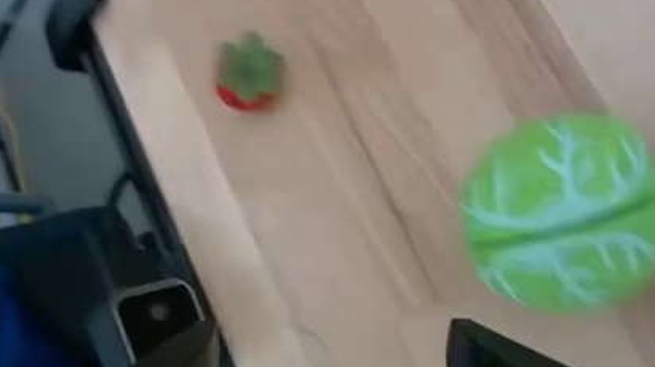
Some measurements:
Prompt: Adding atmospheric haze in post, where far objects fade toward gray, which of the small red strawberry at 250,61 or the bright green ball would fade more toward gray?
Response: the small red strawberry

Prompt: Consider two claims. First: the bright green ball is farther from the lens than the small red strawberry at 250,61. Second: the small red strawberry at 250,61 is farther from the lens than the bright green ball. Which one is wrong, the first claim or the second claim?
Response: the first claim

Prompt: If the small red strawberry at 250,61 were pushed straight away from the bright green ball, which way would it move from the camera's view, left or right?
Response: left

Prompt: Using only one horizontal arrow key, which one, left or right, walks a crosshair from the small red strawberry at 250,61 onto the bright green ball?
Response: right

